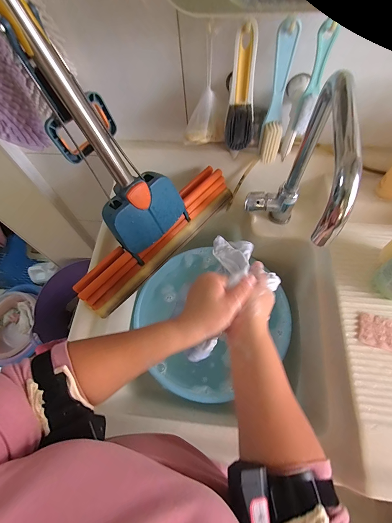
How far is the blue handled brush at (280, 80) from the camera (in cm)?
44.4
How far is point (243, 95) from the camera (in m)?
0.417
